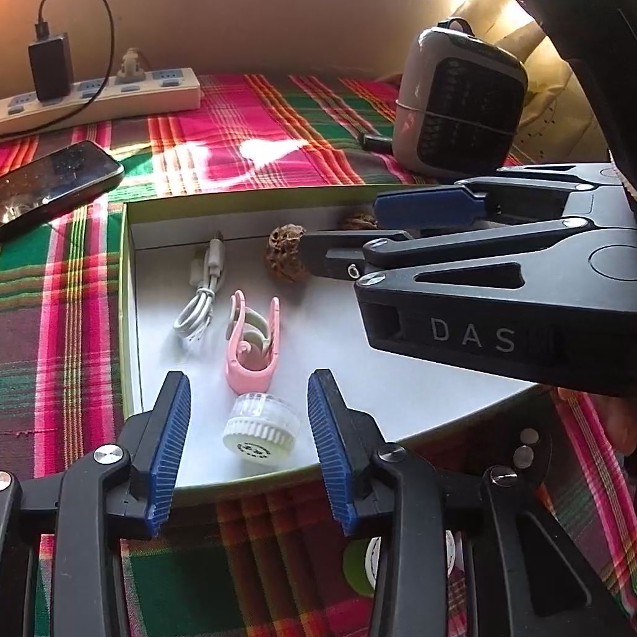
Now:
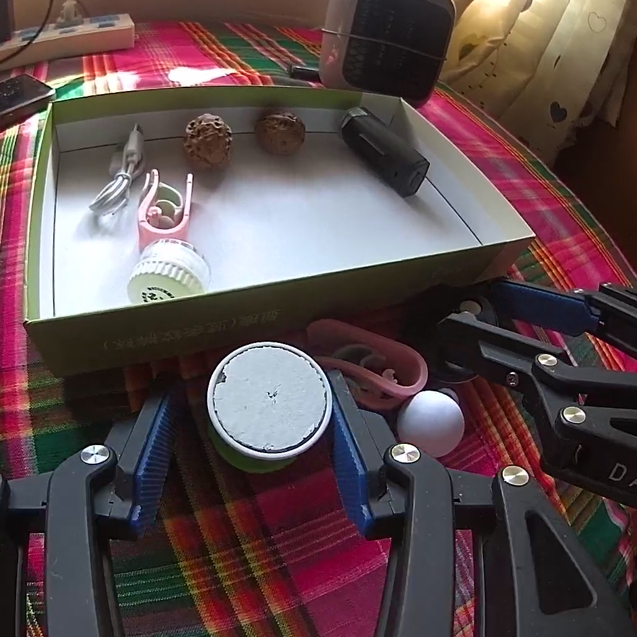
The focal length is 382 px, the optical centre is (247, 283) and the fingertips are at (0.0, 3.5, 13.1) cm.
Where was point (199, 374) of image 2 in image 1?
[285, 508]
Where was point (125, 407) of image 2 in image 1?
[216, 536]
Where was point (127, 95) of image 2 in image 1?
[204, 196]
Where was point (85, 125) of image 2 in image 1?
[161, 226]
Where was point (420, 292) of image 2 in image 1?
[485, 419]
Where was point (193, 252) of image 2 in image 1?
[286, 407]
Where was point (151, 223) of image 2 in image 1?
[242, 362]
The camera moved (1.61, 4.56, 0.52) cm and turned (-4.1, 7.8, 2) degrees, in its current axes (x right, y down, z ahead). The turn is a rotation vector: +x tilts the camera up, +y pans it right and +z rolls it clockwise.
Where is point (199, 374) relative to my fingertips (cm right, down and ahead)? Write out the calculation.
Match in image 1: (285, 508)
Lens distortion: too large to triangulate
Estimated depth ≈ 13.3 cm
Right of the camera = (x − centre x) × depth ÷ focal length = (199 − 247) × 13.3 ÷ 382 = -1.7 cm
Down from the camera = (y − centre y) × depth ÷ focal length = (374 − 283) × 13.3 ÷ 382 = 3.2 cm
From the fingertips = (right, down, depth) − fingertips = (-1.7, 3.2, 13.3) − (0.0, 3.5, 13.1) = (-1.7, -0.3, 0.2) cm
Would closing now pinch that exact spot? yes
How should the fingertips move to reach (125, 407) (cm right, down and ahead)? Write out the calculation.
Match in image 1: (216, 536)
Lens distortion: too large to triangulate
Estimated depth ≈ 12.1 cm
Right of the camera ≈ -4.2 cm
Down from the camera ≈ 4.2 cm
From the fingertips = (right, down, depth) − fingertips = (-4.2, 4.2, 12.1) − (0.0, 3.5, 13.1) = (-4.2, 0.7, -1.0) cm
Would closing now pinch that exact spot? maybe
